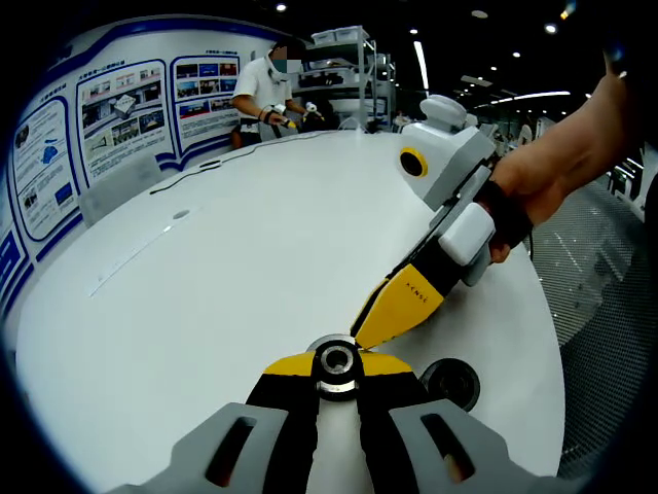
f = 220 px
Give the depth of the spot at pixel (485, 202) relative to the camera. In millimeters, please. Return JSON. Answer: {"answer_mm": 108}
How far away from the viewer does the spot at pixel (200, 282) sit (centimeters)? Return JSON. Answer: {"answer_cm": 20.5}
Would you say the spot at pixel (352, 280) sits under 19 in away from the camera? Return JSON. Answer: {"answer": true}
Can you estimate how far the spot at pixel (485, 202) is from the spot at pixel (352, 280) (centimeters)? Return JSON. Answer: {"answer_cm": 13.5}
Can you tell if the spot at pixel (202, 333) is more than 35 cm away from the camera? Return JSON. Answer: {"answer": false}
